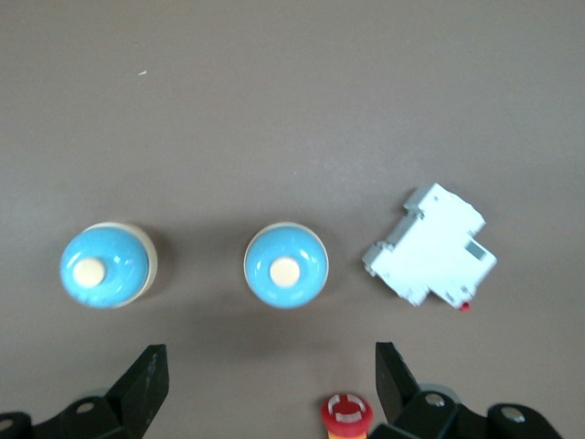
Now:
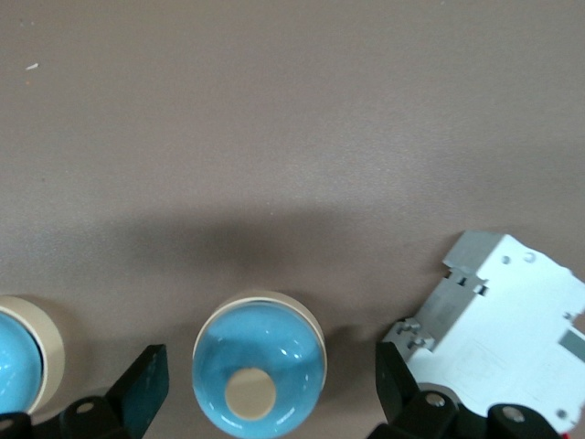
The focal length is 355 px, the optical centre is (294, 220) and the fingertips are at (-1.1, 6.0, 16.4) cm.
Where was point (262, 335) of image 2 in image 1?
[291, 242]
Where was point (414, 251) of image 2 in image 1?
[386, 198]
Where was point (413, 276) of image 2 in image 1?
[385, 215]
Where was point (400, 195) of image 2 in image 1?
[378, 163]
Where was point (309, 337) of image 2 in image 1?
[318, 246]
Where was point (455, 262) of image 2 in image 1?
[409, 204]
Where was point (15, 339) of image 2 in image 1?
[134, 245]
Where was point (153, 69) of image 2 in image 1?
[221, 77]
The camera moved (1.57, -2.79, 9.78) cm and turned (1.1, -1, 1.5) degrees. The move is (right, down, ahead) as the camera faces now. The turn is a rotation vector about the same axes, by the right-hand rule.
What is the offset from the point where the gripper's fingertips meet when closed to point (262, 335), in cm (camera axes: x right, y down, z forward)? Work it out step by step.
Same point in image 1: (291, 242)
Lens distortion: small
Without the rotation = (291, 242) rotated by (-1.1, 1, -1.5) degrees = (298, 249)
Disparity in y = 249 − 335 = -86 px
Pixels from centre = 249 − 220 = 29 px
Depth = (focal length × move down − pixels from centre × move ahead) ÷ disparity = (355 × (-2.79) − 29 × 9.78) ÷ (-86) = (-990.45 − 283.62) ÷ (-86) = -1274.07 ÷ (-86) = 14.8 cm
Right of the camera = (x − centre x) × depth ÷ focal length = (262 − 294) × 14.8 ÷ 355 = -1.3 cm
Down from the camera = (y − centre y) × depth ÷ focal length = (335 − 220) × 14.8 ÷ 355 = 4.8 cm
Offset = (right, down, depth) − fingertips = (-1.3, 4.8, 14.8) − (-1.1, 6.0, 16.4) = (-0.2, -1.2, -1.6) cm
Would the fingertips close on that exact spot? maybe
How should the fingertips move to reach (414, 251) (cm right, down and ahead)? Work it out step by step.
Same point in image 1: (386, 198)
Lens distortion: small
Without the rotation = (386, 198) rotated by (-1.1, 1, -1.5) degrees = (392, 202)
Disparity in y = 202 − 251 = -49 px
Pixels from centre = 202 − 220 = -18 px
Depth = (focal length × move down − pixels from centre × move ahead) ÷ disparity = (355 × (-2.79) − (-18) × 9.78) ÷ (-49) = (-990.45 − (-176.04)) ÷ (-49) = -814.41 ÷ (-49) = 16.6 cm
Right of the camera = (x − centre x) × depth ÷ focal length = (414 − 294) × 16.6 ÷ 355 = 5.6 cm
Down from the camera = (y − centre y) × depth ÷ focal length = (251 − 220) × 16.6 ÷ 355 = 1.4 cm
Offset = (right, down, depth) − fingertips = (5.6, 1.4, 16.6) − (-1.1, 6.0, 16.4) = (6.7, -4.6, 0.2) cm
Would the fingertips close on that exact spot? no
